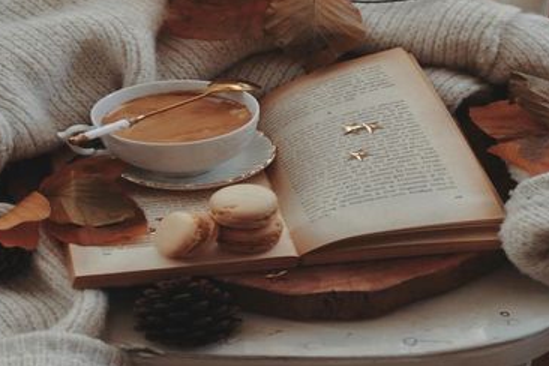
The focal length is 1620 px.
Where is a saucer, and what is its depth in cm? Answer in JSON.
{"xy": [215, 174], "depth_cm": 100.5}
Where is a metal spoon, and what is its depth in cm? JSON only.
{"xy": [140, 117], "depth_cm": 101.5}
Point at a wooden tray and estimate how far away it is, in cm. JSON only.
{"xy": [356, 285], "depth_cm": 91.7}
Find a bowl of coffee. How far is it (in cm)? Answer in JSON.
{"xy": [177, 126], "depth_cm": 101.2}
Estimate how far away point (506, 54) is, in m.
1.068
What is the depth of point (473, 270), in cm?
94.0
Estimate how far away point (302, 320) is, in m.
0.920
